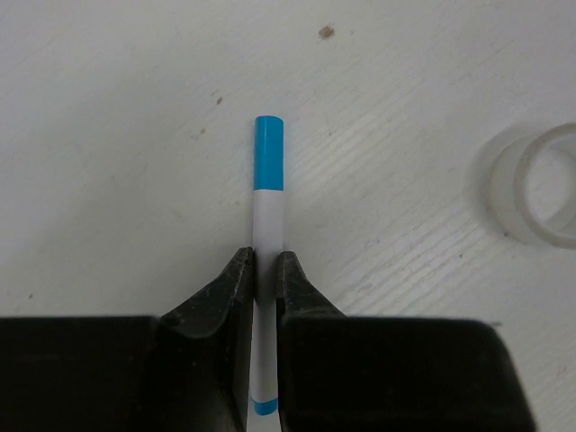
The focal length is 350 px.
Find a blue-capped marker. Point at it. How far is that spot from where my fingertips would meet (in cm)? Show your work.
Where the fingertips would meet: pixel (268, 259), depth ≈ 14.9 cm
Blue-capped marker: pixel (267, 153), depth ≈ 14.6 cm
Ahead = object depth − fingertip depth = 14.6 − 14.9 = -0.3 cm
Right of the fingertips ≈ 0.0 cm
Down from the fingertips ≈ -4.4 cm
Distance = √(ahead² + right² + down²) = √((-0.3)² + 0.0² + (-4.4)²) = 4.4 cm
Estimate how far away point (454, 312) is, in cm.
15.3
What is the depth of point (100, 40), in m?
0.153
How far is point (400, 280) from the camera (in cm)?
15.3
